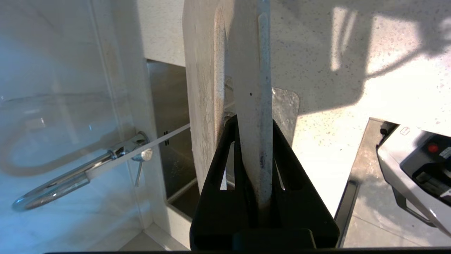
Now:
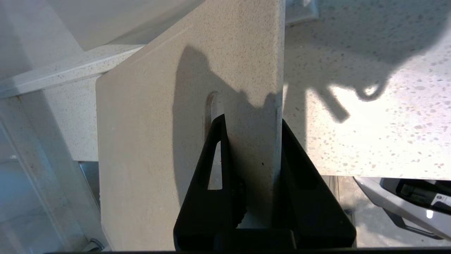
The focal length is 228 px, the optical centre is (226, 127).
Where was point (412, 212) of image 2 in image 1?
[419, 197]
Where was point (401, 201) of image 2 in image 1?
[413, 185]
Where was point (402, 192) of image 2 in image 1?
[417, 178]
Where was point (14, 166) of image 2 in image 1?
[94, 49]
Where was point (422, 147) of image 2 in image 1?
out of view
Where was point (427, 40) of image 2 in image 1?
out of view
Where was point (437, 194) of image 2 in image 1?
[449, 189]
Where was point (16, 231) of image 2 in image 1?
[89, 104]
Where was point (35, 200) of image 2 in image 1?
[104, 83]
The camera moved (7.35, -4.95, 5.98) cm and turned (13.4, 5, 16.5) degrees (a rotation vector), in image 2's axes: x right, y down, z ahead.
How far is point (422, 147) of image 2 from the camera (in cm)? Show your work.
Match in image 1: out of view, so can't triangulate
Depth by eye ≈ 21.4 cm
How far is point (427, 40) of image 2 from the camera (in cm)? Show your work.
Match in image 1: out of view, so can't triangulate
Depth by eye ≈ 19.1 cm
